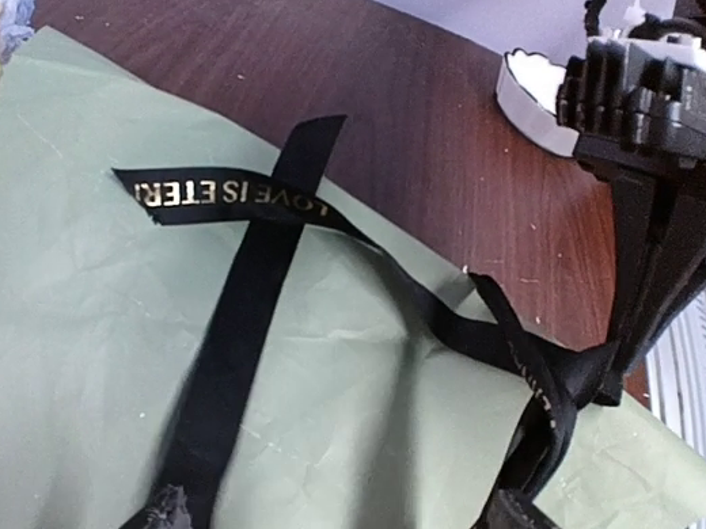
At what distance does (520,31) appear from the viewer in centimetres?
52.1

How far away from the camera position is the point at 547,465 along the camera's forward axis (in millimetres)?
132

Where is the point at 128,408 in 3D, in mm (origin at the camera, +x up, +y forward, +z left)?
(-53, 149, 83)

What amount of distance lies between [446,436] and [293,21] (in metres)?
0.409

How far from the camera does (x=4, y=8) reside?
19.2cm

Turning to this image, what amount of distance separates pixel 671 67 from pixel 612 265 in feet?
1.097

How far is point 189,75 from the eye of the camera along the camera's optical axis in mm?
330

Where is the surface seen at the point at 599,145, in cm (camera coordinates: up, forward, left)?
(4.9, 16.4, -10.0)

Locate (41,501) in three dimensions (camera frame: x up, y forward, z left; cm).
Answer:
(-8.0, 11.6, 10.6)

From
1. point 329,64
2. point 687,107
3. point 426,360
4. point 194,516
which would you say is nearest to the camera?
point 687,107

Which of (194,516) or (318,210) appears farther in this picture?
(318,210)

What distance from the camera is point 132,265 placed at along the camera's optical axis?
17.6cm

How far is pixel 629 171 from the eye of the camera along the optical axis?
0.154 meters

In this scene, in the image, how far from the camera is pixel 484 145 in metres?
0.392

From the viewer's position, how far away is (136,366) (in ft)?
0.518

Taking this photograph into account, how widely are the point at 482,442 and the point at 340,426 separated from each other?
2.53 inches

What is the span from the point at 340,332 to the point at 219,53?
283mm

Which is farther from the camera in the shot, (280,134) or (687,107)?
(280,134)

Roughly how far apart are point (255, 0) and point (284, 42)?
3.56 inches

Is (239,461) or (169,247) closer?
(239,461)

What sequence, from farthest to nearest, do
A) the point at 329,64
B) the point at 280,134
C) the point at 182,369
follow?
the point at 329,64 → the point at 280,134 → the point at 182,369

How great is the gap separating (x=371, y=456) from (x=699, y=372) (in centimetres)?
35.6

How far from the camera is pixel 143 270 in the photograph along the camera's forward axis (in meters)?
0.177
